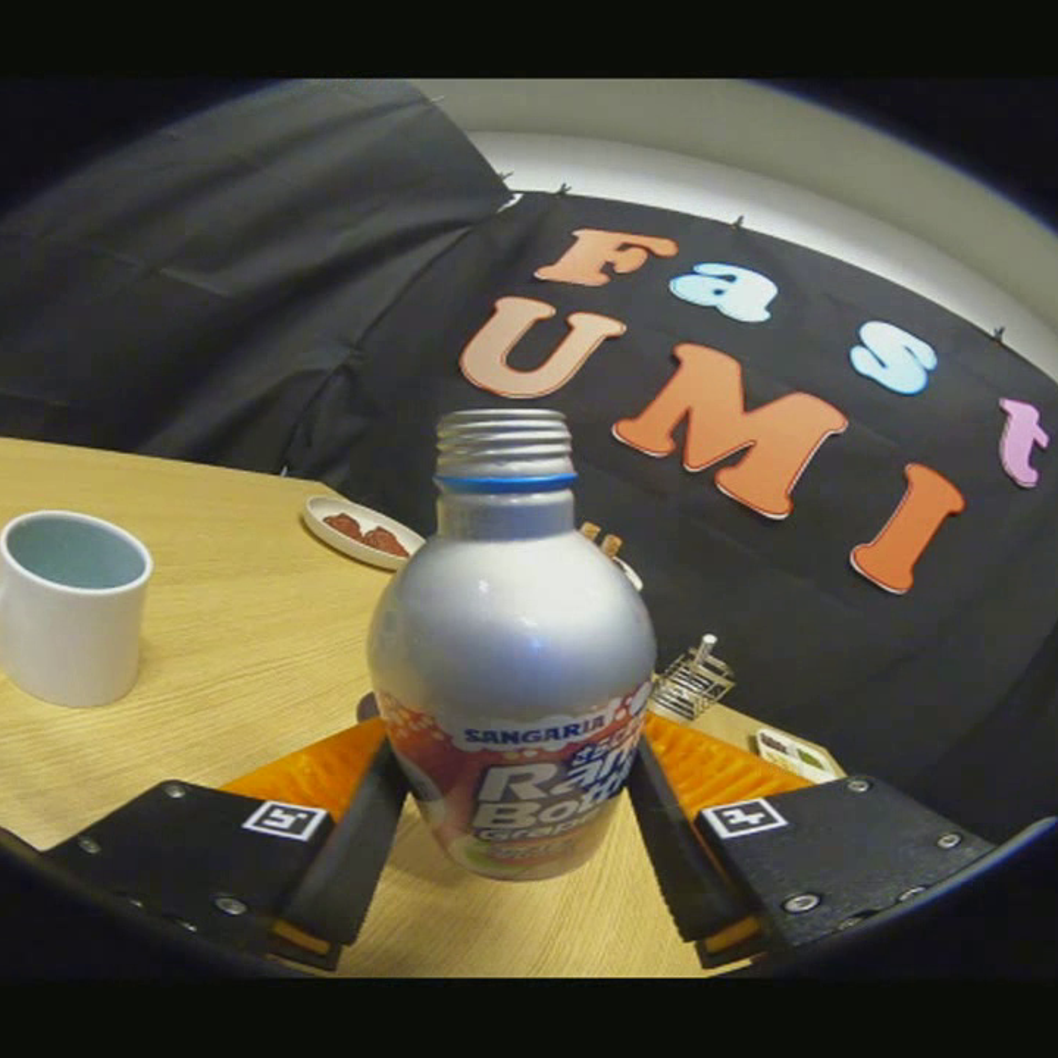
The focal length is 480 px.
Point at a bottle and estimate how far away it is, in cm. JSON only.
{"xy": [513, 634], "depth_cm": 8.5}
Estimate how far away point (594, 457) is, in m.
0.857
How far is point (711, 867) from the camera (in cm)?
6.1
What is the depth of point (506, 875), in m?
0.112
